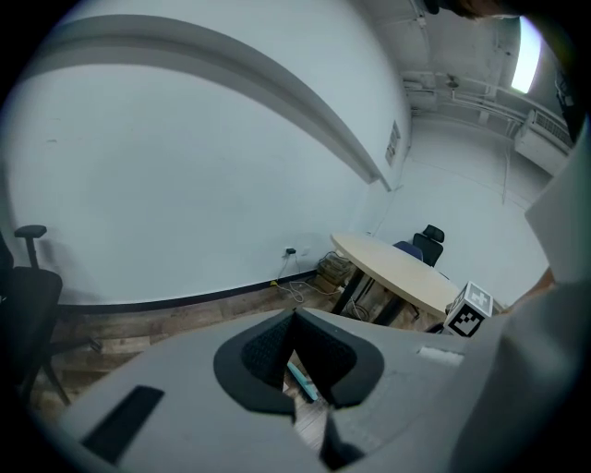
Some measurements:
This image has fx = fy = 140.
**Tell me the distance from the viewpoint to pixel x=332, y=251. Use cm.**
178.9 cm.

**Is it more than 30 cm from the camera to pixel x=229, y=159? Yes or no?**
Yes.

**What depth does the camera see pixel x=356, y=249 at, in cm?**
60.9 cm.

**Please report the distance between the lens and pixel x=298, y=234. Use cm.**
121.9 cm.

